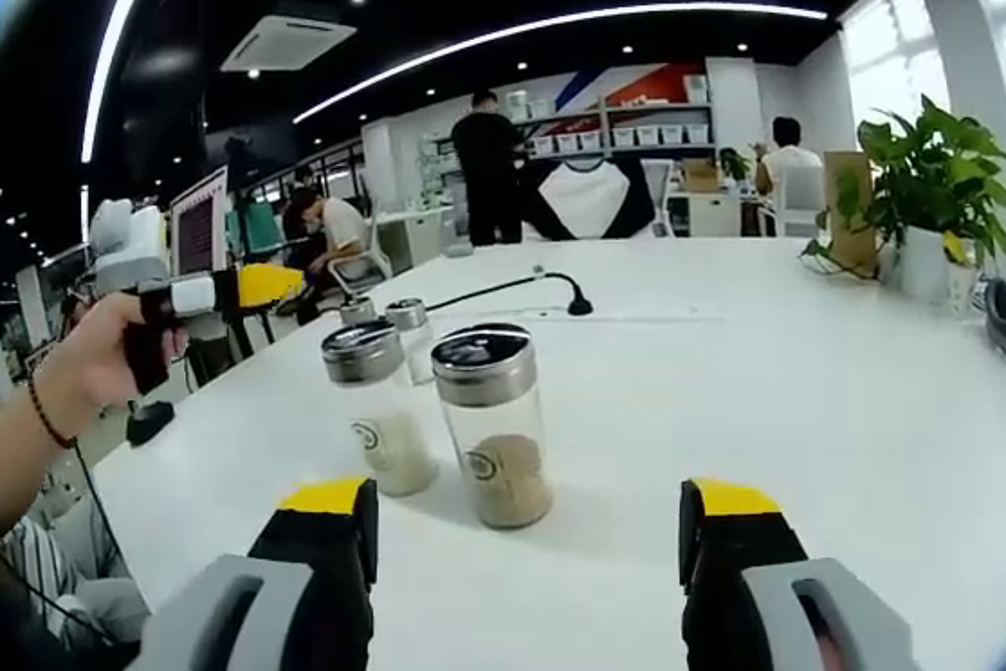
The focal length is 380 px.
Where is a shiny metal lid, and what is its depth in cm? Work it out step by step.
Position in the image: (482, 363)
Endpoints: (437, 377), (533, 353)
Size in the image = √((533 − 437)² + (377 − 353)²) = 99 px
Real size ≈ 4.8 cm
Distance from the camera = focal length × real size ÷ size in the image = 380 × 4.8 ÷ 99 = 18.4 cm
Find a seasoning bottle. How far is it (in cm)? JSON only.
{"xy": [365, 350], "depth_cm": 21.3}
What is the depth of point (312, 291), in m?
2.08
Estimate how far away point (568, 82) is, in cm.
468.2
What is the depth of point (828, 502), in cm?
16.9
